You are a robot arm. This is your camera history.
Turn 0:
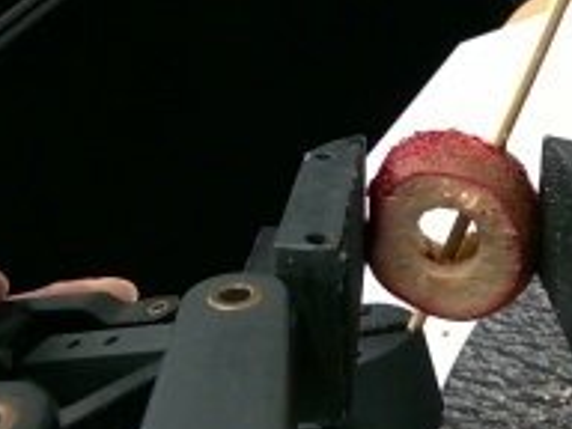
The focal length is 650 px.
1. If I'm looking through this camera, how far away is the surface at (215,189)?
133 cm.
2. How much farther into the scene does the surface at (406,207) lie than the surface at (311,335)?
3 cm.
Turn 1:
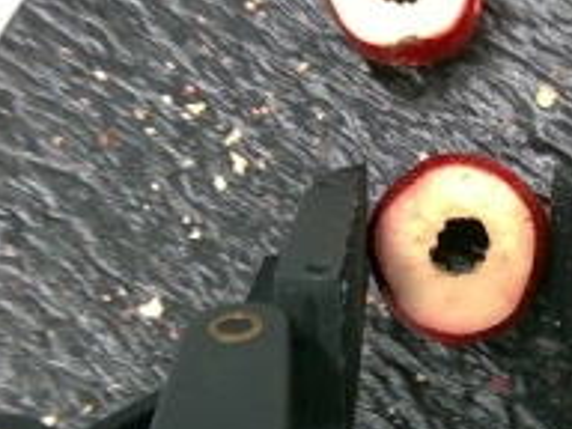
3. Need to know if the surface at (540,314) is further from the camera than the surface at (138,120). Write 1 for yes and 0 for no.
0
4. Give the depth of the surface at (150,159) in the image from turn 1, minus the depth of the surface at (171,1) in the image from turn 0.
-113 cm.
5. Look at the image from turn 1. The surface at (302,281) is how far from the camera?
7 cm.
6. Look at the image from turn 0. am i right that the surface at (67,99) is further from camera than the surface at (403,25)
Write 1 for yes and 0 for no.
0
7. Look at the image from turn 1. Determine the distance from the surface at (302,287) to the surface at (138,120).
9 cm.
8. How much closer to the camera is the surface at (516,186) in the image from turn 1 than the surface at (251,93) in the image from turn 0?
126 cm.
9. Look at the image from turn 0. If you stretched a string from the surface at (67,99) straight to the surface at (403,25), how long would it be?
74 cm.
